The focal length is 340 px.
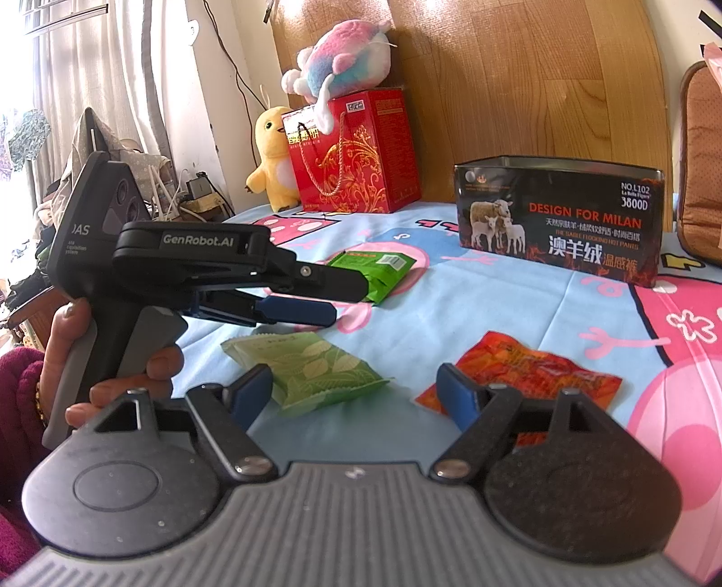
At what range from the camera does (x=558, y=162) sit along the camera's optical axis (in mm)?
304

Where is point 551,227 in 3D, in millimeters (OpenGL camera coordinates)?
(163, 52, -238)

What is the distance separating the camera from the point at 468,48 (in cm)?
37.5

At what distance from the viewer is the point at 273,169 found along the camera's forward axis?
2.039 feet

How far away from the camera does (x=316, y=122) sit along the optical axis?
1.485 feet

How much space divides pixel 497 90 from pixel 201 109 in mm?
703

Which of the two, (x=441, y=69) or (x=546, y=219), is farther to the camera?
(x=441, y=69)

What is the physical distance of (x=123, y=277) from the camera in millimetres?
139

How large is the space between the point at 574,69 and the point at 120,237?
0.491m

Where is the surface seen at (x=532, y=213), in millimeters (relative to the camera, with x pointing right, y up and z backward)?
(150, 64, -248)

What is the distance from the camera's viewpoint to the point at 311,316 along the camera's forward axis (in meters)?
0.236

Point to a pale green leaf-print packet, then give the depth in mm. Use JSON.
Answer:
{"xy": [316, 370], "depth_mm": 162}

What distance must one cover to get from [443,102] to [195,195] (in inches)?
24.52

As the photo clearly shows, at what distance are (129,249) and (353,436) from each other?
135 millimetres

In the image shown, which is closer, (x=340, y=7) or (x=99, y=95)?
(x=340, y=7)

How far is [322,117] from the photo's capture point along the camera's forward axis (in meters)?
0.437

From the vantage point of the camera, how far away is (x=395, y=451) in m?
0.137

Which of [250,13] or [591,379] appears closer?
[591,379]

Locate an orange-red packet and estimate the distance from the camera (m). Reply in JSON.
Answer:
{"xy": [542, 375], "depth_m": 0.138}

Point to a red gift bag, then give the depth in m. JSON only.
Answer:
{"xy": [357, 154], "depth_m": 0.484}
